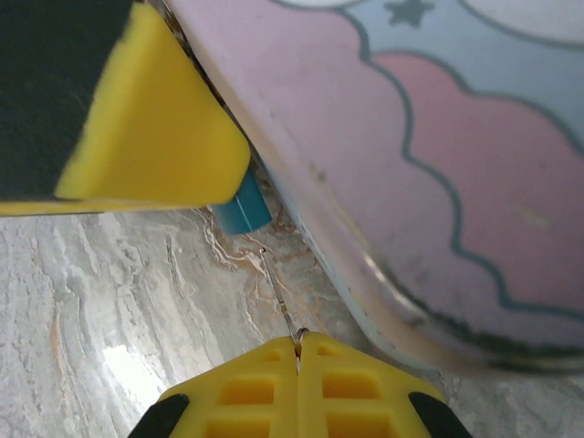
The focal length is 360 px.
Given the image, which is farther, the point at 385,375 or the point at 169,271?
the point at 169,271

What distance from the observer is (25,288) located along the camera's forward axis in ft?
0.495

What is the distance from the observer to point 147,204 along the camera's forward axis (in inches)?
2.70

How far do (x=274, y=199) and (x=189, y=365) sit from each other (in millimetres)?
69

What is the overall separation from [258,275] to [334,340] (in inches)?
2.09

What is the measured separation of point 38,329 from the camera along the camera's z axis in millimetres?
144

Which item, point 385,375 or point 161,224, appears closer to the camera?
point 385,375

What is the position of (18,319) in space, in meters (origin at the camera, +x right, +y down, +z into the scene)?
(-0.114, 0.042, 0.147)

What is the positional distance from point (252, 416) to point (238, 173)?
0.162 feet

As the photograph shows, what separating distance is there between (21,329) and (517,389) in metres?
0.184

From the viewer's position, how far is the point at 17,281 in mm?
153

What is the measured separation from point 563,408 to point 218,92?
0.422 ft

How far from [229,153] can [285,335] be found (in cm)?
7.3

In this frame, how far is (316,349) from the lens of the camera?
0.270 feet

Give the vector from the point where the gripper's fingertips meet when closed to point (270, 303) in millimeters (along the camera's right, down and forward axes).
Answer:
(-9, -5, 36)

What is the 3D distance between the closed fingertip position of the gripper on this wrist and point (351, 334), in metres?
0.034

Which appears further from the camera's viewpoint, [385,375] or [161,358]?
[161,358]

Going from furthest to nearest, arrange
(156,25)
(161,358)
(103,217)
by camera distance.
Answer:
(103,217) > (161,358) > (156,25)

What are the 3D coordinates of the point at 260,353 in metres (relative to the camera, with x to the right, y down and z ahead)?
(-0.007, 0.030, 0.081)

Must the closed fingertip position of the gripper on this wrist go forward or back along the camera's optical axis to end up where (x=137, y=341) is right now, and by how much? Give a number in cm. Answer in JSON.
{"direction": "forward", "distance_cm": 4.1}

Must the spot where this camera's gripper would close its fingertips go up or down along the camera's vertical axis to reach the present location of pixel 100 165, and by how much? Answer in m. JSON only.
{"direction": "up", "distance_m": 0.044}

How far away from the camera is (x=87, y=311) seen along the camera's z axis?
142 mm

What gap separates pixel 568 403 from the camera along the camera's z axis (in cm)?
10.4

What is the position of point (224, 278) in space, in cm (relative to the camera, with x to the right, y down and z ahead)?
(-2.6, 2.3, 13.5)

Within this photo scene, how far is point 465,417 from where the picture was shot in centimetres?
10.8

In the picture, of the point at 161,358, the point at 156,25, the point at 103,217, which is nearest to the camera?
the point at 156,25

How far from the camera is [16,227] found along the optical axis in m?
0.162
